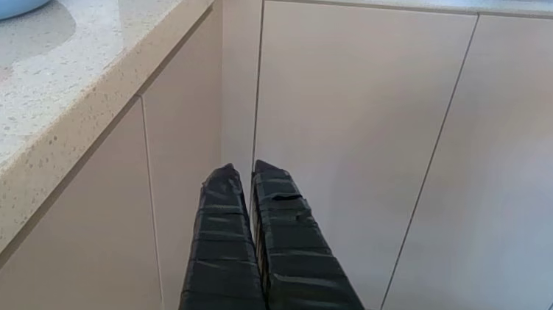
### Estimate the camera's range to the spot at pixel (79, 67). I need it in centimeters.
33.2 cm

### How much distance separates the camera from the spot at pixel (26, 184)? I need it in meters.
0.243 m

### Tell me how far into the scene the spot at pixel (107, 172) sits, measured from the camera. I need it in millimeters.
378 mm

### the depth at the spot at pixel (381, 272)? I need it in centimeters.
104.7 cm

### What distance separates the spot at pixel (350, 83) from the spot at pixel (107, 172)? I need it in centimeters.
53.4 cm

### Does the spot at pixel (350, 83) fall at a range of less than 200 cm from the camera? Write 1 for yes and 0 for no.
1

